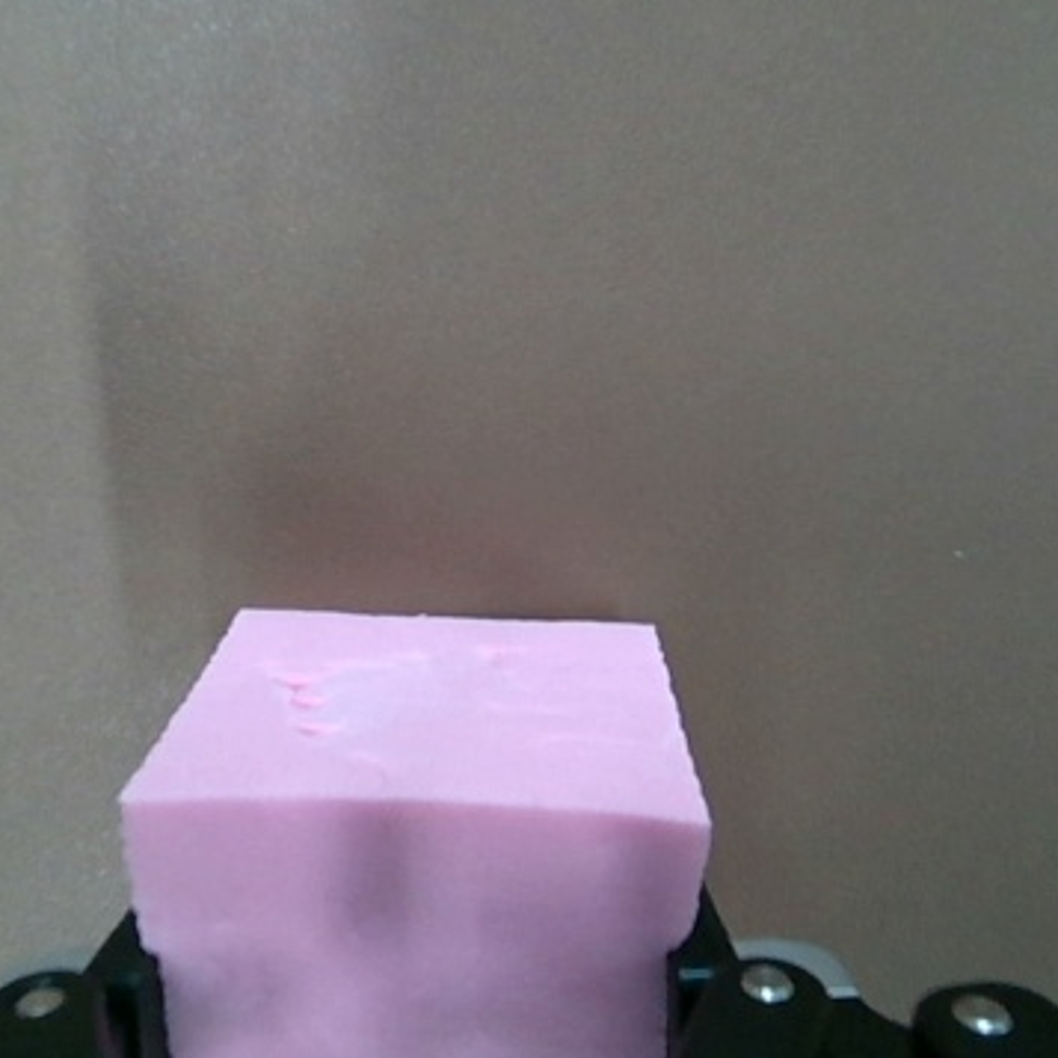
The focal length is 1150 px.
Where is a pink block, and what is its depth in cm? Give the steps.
Position in the image: (419, 837)
Opposite edges: (134, 887), (697, 887)
Span in pixels = 697 - 134 = 563 px
True span: about 5.9 cm
Depth = focal length * true span / span in pixels = 1150 * 5.9 / 563 = 12.1 cm
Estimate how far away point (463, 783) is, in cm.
12.6
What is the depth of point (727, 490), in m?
0.177
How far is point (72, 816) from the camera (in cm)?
18.0
